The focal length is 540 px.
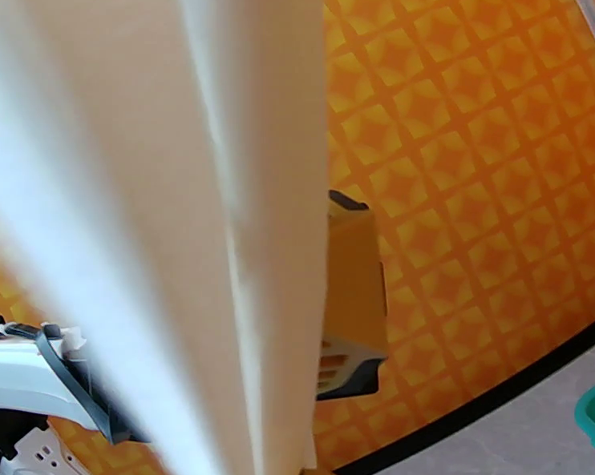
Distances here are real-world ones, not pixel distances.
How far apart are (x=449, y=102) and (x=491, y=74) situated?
0.075 metres

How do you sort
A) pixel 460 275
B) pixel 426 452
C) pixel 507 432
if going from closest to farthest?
pixel 507 432, pixel 426 452, pixel 460 275

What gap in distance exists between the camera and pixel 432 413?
733 millimetres

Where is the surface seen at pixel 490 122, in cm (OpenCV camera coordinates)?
(26.0, -14.9, 67.5)

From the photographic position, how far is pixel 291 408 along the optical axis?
76 mm

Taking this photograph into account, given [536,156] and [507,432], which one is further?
[536,156]

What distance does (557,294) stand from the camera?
28.28 inches

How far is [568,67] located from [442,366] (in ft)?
1.509

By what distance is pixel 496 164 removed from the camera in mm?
685

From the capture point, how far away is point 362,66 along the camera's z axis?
65.6cm

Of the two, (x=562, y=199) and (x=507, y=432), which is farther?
(x=562, y=199)

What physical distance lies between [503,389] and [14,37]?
78.3 cm

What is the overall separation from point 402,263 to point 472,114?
0.217m

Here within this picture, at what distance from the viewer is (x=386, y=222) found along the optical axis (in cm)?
69.1

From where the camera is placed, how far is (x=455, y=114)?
67.2 cm

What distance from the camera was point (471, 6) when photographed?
64.6 cm

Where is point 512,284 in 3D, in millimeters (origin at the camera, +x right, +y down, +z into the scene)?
(304, 69, 712)
